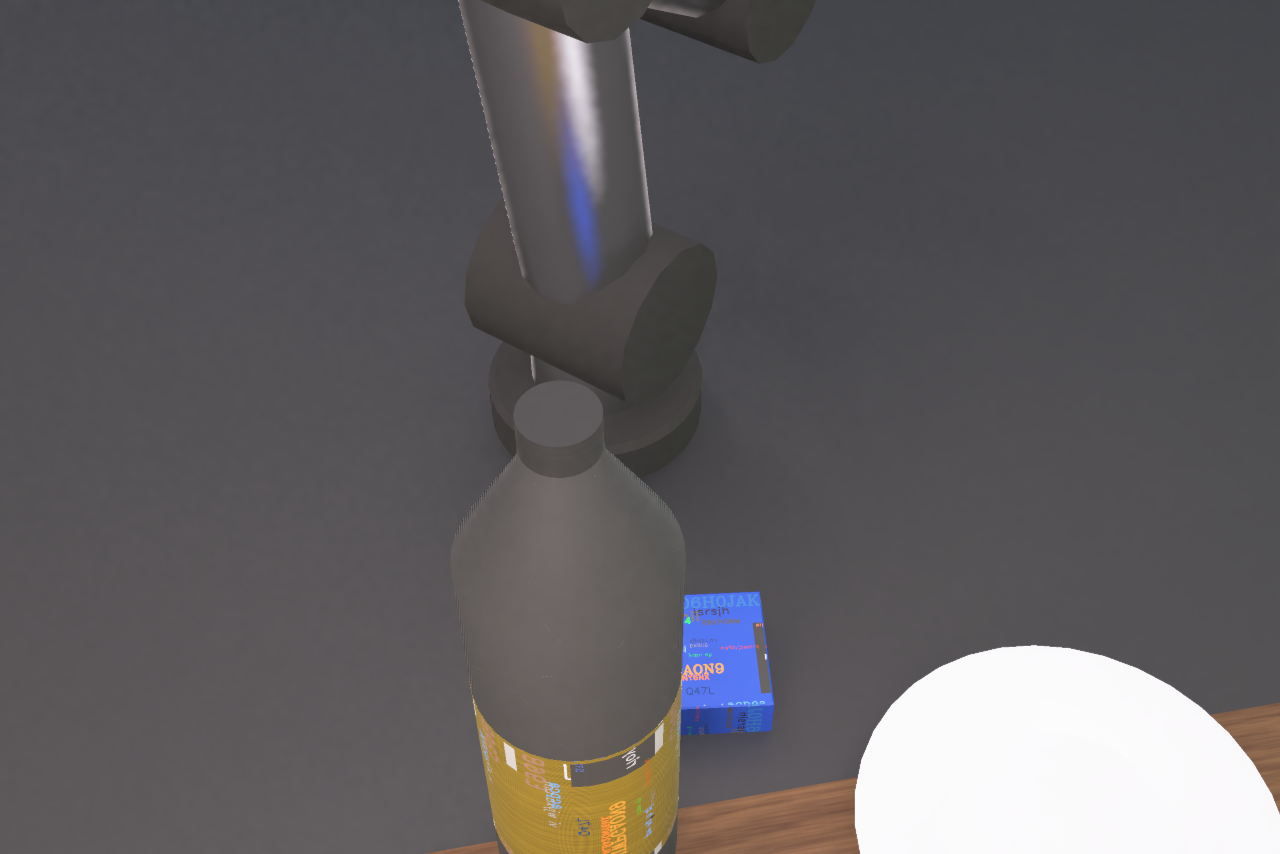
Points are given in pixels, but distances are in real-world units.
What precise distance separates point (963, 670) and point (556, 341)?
278mm

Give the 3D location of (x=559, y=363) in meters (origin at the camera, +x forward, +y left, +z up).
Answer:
(0.821, 0.045, 0.035)

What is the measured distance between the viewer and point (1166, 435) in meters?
0.90

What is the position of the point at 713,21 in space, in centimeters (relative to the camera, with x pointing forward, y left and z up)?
(85.5, -4.3, 23.5)

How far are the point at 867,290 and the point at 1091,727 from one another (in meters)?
0.34

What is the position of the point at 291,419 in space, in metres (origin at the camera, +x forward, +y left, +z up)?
(0.910, 0.215, 0.005)

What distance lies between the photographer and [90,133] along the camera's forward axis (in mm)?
1102

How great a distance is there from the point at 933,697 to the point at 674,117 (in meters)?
0.53

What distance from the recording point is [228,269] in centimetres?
100.2

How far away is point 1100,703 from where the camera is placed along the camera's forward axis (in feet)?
2.50

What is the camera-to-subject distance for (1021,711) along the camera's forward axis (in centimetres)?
76.2

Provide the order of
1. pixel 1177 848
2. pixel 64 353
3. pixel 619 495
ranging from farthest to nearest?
1. pixel 64 353
2. pixel 1177 848
3. pixel 619 495

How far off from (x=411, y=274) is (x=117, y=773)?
0.39 metres

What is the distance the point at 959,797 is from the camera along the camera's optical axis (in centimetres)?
73.4

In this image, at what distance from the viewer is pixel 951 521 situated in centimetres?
85.5

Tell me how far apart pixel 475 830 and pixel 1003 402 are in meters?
0.42

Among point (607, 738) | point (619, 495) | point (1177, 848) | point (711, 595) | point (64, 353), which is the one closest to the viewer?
point (619, 495)

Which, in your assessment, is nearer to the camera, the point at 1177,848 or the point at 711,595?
the point at 1177,848

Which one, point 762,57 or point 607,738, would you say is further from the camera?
point 762,57

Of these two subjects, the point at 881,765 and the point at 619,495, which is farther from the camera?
the point at 881,765

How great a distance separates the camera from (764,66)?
45.45 inches

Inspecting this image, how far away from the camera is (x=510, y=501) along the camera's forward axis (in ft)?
1.68

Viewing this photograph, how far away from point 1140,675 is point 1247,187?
45.0cm
